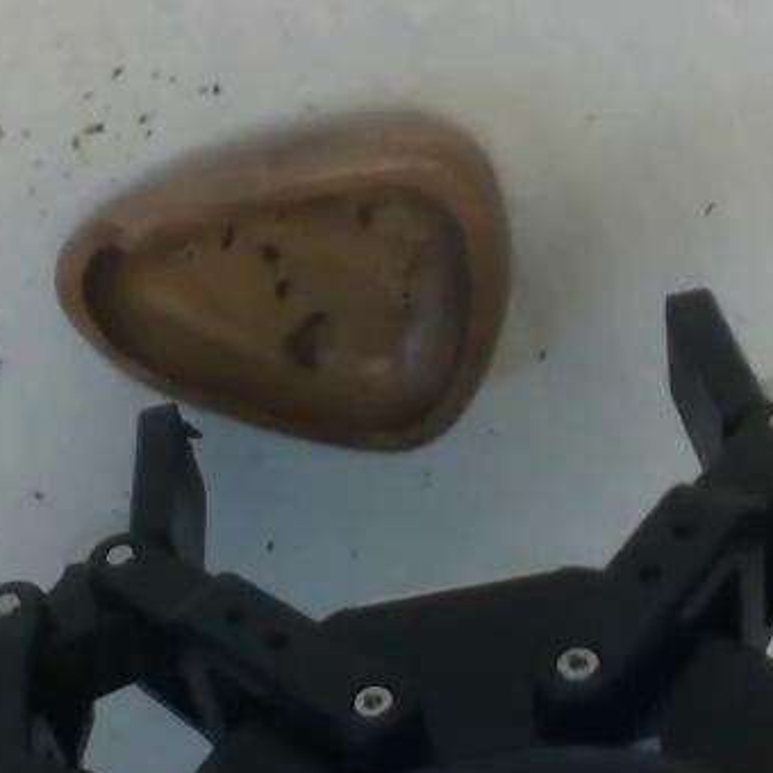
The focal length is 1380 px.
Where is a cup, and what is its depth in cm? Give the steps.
Location: (298, 276)
Endpoints: (57, 281), (508, 281)
Size in pixels = 508 - 57 = 451 px
True size: about 9.6 cm
Distance = focal length * true size / size in pixels = 1380 * 9.6 / 451 = 29.4 cm
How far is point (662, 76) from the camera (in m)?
0.277
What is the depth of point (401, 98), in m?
0.283
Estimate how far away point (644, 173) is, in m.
0.291
